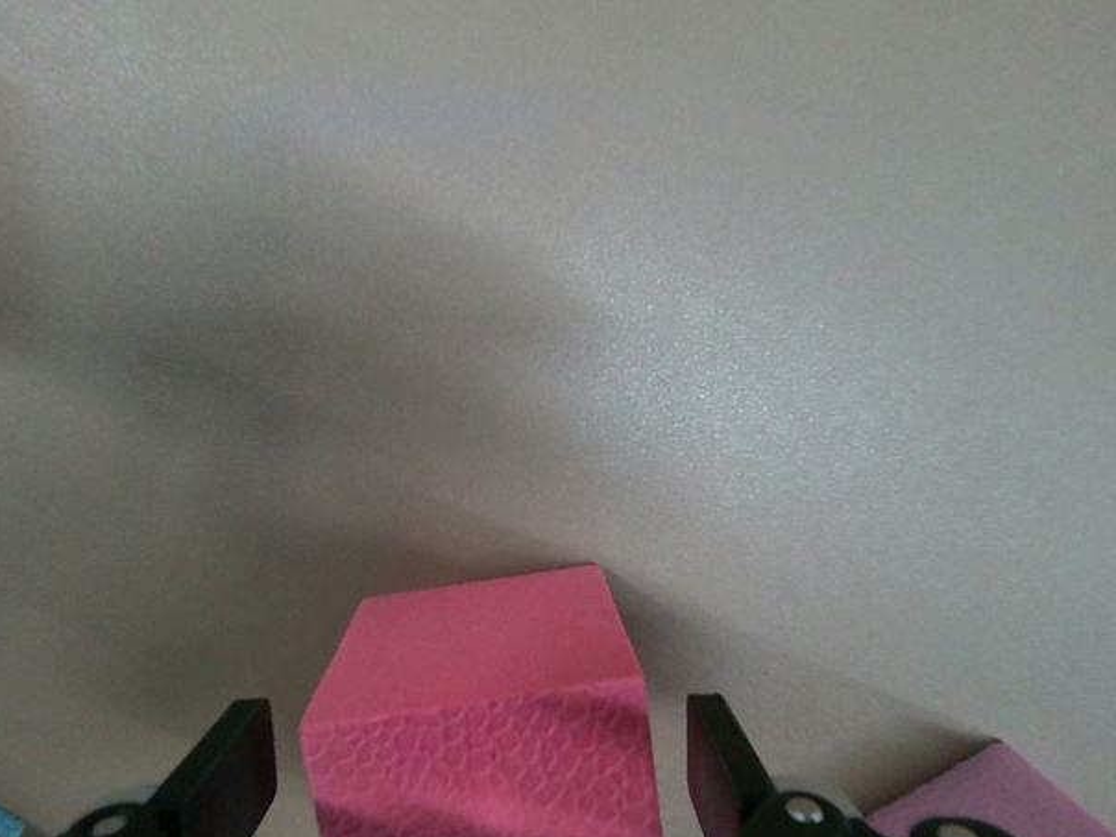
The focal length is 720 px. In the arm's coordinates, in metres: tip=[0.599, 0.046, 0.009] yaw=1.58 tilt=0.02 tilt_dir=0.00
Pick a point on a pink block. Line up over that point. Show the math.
Pink block: pixel (477, 743)
Going straight down, the gripper lands at: (481, 706)
Error right in the image ≈ 0.002 m
Error up in the image ≈ 0.015 m (as if seen from straight overhead; perspective puts the point's pixel below the landing spot)
Image right, in the arm's axes = (cos(yaw), sin(yaw)) = (cos(1.58), sin(1.58)) = (-0.009, 1.000)
Image up, in the arm's axes = (-sin(yaw), cos(yaw)) = (-1.000, -0.009)
Move = error right × image right + error up × image up = 0.002 × (-0.009, 1.000) + 0.015 × (-1.000, -0.009) = (-0.015, 0.002) m
New position = tip + move = (0.599, 0.046) + (-0.015, 0.002) = (0.584, 0.048) m
Distance to move = √((-0.015)² + 0.002²) = 0.015 m
Lined up already (within 0.02 m)? 0.015 < 0.02, so yes
